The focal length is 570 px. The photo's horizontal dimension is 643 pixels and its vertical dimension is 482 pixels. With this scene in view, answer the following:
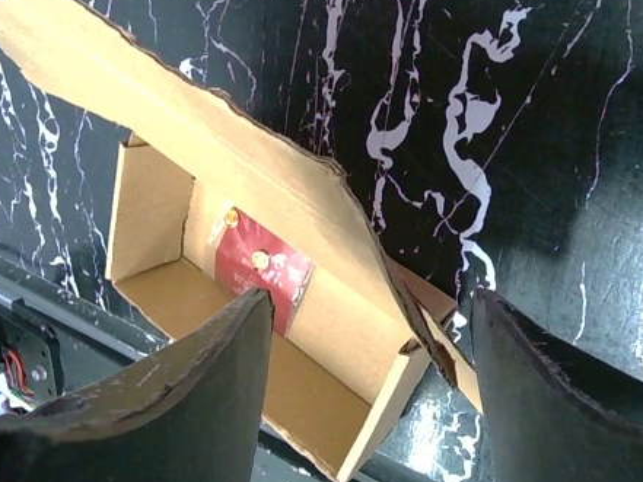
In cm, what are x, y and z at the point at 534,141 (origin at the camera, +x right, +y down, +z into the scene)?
(8.6, -4.0, 22.3)

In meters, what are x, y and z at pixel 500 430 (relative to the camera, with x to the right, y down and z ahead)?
(0.036, 0.038, 0.112)

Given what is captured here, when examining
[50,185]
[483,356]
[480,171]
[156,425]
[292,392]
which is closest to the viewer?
[156,425]

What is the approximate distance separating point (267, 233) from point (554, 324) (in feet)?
0.526

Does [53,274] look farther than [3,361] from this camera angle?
No

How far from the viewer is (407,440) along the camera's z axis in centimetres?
31.4

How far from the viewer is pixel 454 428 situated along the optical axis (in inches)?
11.48

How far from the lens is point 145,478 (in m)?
0.069

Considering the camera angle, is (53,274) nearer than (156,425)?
No

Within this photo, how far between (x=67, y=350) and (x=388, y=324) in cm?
33.8

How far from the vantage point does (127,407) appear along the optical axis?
77mm

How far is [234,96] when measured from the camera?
31.5 cm

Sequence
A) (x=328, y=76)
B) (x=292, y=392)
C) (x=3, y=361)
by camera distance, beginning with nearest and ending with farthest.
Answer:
(x=328, y=76) < (x=292, y=392) < (x=3, y=361)

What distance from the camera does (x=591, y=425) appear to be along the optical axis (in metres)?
0.064

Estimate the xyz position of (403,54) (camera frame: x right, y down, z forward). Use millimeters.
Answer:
(36, -82, 247)

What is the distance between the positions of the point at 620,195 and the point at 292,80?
164mm

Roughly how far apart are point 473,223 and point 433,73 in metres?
0.068

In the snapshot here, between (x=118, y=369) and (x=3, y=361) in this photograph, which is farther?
(x=3, y=361)

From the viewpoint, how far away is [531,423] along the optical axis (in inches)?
3.54

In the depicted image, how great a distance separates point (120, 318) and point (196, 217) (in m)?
0.143

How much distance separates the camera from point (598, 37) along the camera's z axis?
198 millimetres

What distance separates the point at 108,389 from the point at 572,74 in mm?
194

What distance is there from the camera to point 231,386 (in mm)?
107
